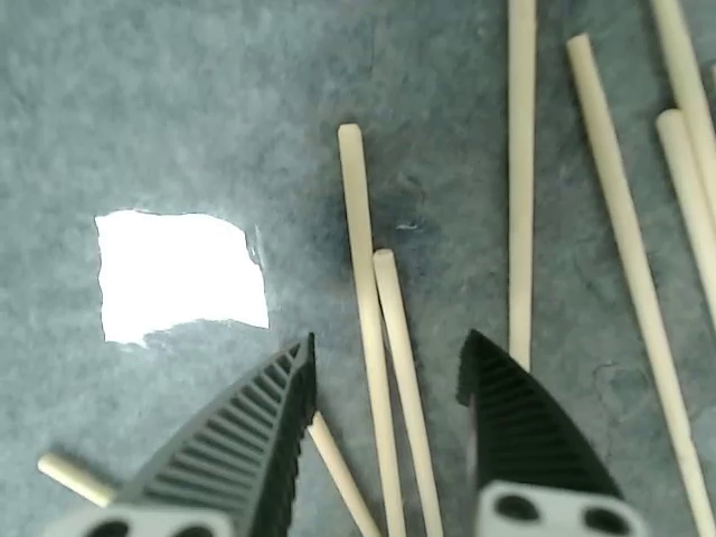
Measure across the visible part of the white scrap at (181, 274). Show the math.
Physical size ~ 4.4 cm
Opposite edges: (98, 280), (261, 269)
Apparent size = sqrt((261 - 98)**2 + (280 - 269)**2) = 163 px
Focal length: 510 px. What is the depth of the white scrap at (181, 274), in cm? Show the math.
Distance = focal length * physical size / apparent size = 510 * 4.4 / 163 = 13.8 cm
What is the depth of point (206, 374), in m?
0.151
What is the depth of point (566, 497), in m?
0.075
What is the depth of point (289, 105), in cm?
11.4
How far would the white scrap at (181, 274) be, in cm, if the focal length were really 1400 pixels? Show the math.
Distance = focal length * physical size / apparent size = 1400 * 4.4 / 163 = 37.8 cm
